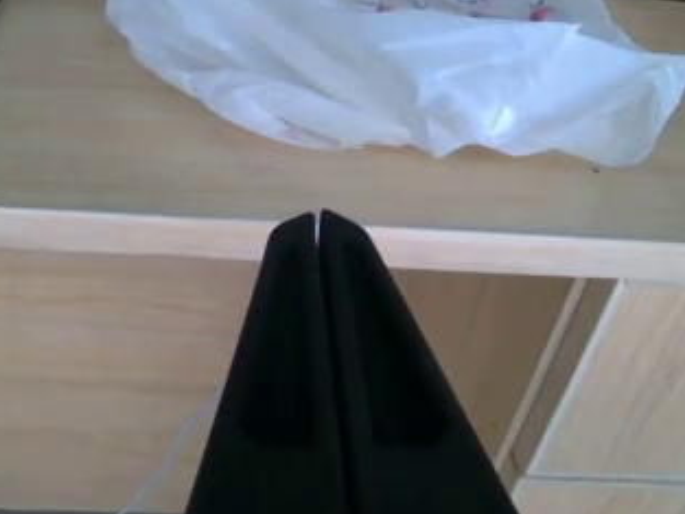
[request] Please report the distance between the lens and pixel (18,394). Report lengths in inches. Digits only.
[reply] 36.9
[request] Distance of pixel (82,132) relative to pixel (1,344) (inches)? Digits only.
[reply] 27.3
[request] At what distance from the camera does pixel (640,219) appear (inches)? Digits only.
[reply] 11.4
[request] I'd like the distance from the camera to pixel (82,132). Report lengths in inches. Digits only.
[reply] 11.7
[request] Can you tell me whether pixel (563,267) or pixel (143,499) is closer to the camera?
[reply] pixel (563,267)
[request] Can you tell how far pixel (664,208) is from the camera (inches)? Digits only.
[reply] 11.9
